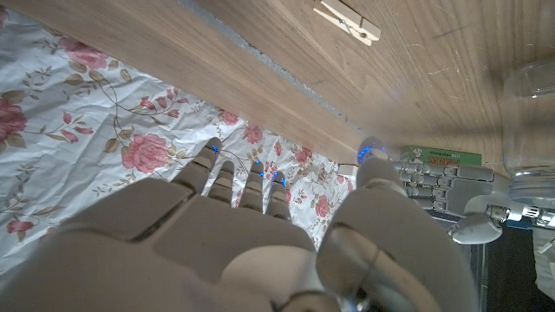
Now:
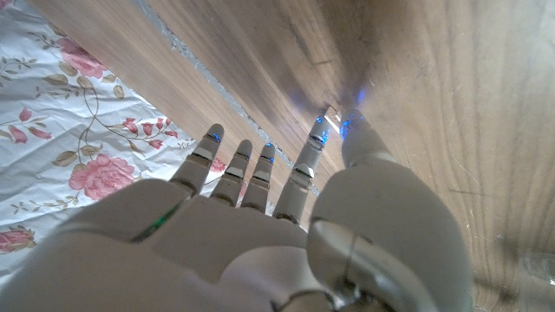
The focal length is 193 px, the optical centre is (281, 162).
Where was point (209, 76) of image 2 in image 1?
[206, 15]
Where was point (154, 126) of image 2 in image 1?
[166, 98]
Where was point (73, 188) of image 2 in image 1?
[127, 167]
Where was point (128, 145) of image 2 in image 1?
[153, 121]
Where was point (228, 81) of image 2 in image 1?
[224, 11]
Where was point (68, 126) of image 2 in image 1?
[101, 118]
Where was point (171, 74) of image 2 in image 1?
[170, 31]
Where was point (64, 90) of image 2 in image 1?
[84, 87]
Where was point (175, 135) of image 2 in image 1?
[186, 101]
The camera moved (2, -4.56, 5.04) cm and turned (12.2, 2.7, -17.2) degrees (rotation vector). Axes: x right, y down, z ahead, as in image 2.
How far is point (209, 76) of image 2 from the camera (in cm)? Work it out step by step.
Same point in image 1: (206, 15)
Lens distortion: small, but non-square pixels can throw off triangulation
Depth by eye ≈ 20.3 cm
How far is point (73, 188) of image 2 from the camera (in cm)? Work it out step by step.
Same point in image 1: (127, 167)
Lens distortion: small
Without the rotation = (127, 167) rotated by (-12.2, -2.7, 17.2) degrees = (111, 159)
Shift in x = 111 - 73 = 38 px
Pixels from centre = 111 - 281 = -170 px
Depth = (focal length * move right - pixels from centre * move ahead) / shift = (193 * 2 - (-170) * 5.04) / 38 = (386 - (-856.8)) / 38 = 1242.8 / 38 = 32.7 cm
